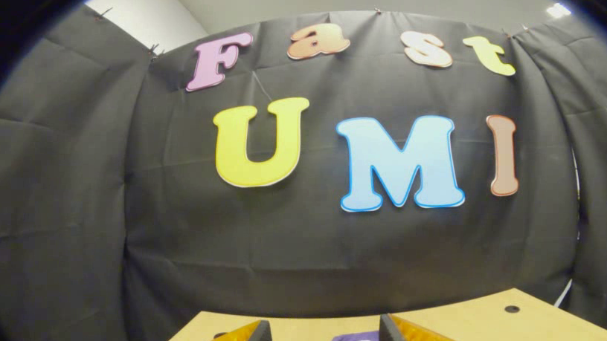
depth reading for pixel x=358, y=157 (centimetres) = 76
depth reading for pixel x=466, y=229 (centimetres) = 67
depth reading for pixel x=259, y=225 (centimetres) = 78
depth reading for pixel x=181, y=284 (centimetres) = 78
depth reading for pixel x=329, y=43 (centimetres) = 93
